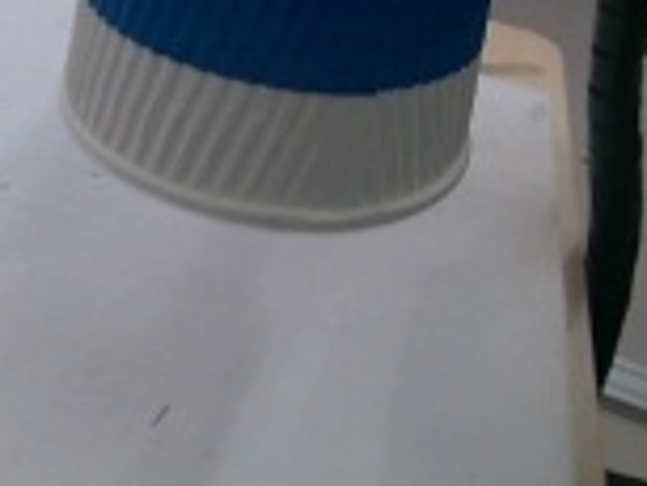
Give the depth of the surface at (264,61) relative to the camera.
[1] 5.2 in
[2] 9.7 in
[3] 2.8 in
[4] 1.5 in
[1]
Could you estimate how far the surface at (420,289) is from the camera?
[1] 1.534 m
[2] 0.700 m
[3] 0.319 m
[3]
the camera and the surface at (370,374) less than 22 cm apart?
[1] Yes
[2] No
[2]
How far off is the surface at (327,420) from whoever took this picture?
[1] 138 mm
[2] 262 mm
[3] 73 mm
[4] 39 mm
[2]
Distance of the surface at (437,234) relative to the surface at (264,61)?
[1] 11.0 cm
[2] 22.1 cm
[2]
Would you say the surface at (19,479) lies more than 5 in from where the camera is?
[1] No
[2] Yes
[2]
